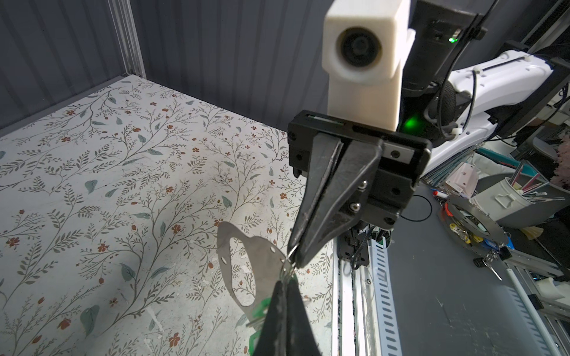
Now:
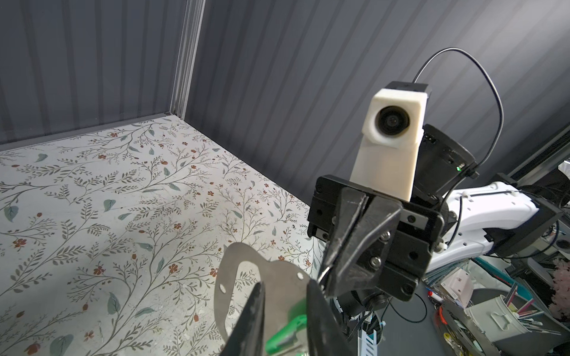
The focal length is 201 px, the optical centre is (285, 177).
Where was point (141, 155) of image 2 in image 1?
[109, 127]
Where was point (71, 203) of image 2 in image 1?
[50, 193]
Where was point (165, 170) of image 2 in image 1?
[140, 137]
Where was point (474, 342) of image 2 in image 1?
[478, 224]
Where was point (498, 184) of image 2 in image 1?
[508, 53]
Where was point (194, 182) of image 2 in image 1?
[175, 143]
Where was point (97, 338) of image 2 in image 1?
[122, 302]
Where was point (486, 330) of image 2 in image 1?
[490, 212]
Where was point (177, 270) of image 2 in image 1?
[181, 229]
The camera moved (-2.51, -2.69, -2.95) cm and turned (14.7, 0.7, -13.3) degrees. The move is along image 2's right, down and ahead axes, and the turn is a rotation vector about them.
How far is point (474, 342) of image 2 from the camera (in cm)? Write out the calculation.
Same point in image 1: (478, 224)
Lens distortion: small, but non-square pixels can throw off triangulation
Depth ≈ 55.7 cm
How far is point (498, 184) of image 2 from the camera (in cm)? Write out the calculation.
Same point in image 1: (508, 53)
Lens distortion: small, but non-square pixels can throw off triangulation
Depth ≈ 35.4 cm
